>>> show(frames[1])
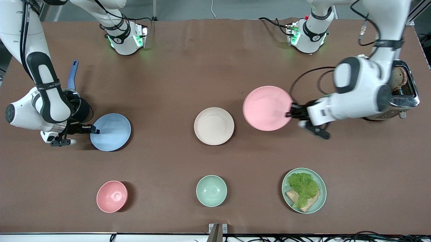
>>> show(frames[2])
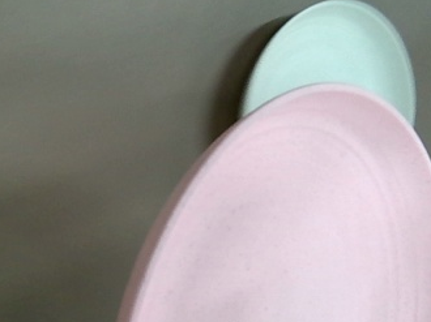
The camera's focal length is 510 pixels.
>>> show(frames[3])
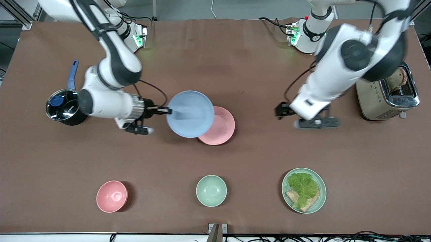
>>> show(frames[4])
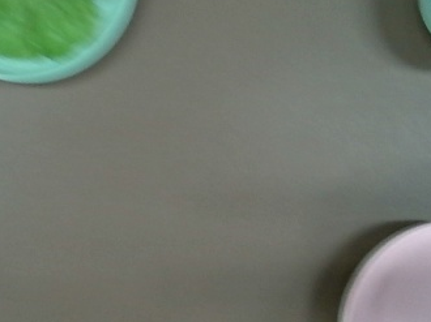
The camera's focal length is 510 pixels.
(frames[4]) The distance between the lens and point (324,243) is 51.0 cm.
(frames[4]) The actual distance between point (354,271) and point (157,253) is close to 19.7 cm.
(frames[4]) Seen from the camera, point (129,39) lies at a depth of 47.4 cm.
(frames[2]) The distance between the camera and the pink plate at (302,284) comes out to 20.4 cm.
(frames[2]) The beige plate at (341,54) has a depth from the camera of 45.5 cm.
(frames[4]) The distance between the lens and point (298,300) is 50.6 cm.
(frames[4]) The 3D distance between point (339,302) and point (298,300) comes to 4.2 cm.
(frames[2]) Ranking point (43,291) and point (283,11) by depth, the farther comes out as point (283,11).
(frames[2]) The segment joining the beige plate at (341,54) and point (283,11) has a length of 6.5 cm.
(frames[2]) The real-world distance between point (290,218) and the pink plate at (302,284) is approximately 3.0 cm.
